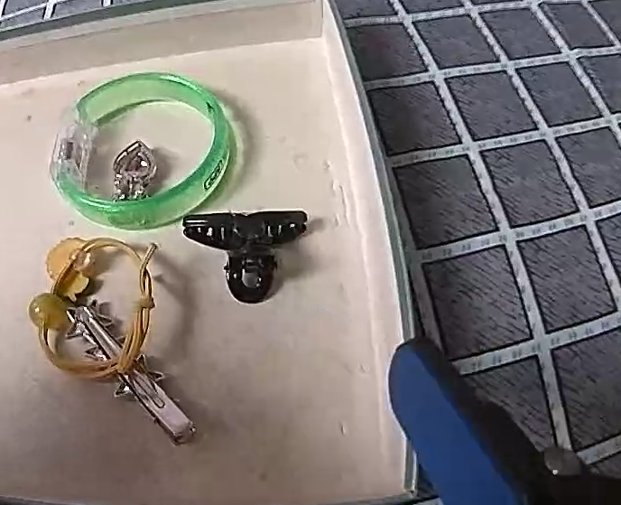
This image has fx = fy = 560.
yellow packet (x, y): can't see any yellow packet
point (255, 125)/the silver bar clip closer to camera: the silver bar clip
